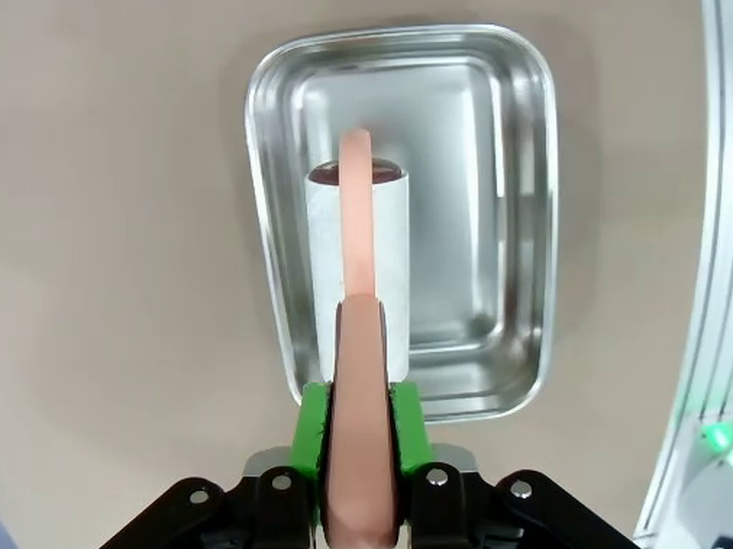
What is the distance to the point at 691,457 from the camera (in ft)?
1.678

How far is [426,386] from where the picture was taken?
0.917 feet

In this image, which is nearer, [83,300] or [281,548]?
[281,548]

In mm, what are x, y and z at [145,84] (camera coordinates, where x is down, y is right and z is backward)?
(-103, -119, -255)

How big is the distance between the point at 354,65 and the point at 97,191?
163mm

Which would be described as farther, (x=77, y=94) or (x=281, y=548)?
(x=77, y=94)

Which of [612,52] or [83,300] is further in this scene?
[83,300]

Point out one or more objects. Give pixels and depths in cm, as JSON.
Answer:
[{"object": "lint roller", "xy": [358, 244], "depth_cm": 17.7}, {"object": "steel pan", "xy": [513, 109], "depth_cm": 24.3}]

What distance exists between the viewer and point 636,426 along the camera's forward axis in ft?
1.071

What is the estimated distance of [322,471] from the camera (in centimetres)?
11.4

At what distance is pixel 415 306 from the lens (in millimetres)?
296

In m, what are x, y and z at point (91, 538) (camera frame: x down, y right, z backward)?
(0.239, -0.246, -0.388)

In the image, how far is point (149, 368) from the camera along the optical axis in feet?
1.043

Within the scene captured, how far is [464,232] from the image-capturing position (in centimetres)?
28.0

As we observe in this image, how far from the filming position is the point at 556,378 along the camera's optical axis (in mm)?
313

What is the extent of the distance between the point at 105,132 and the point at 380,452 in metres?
0.243

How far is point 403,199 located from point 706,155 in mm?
196

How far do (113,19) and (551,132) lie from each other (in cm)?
23.2
